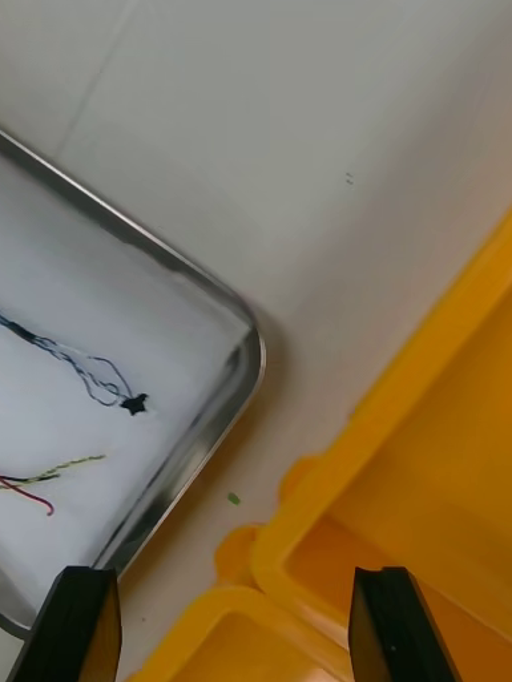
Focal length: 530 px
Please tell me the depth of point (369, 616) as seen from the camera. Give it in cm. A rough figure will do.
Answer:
9 centimeters
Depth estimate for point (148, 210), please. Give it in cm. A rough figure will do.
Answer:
28 centimeters
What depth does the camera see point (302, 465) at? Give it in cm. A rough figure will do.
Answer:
29 centimeters
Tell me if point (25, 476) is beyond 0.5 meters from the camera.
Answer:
no
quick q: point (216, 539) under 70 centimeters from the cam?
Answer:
yes
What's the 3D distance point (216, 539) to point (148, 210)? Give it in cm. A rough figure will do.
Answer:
20 centimeters
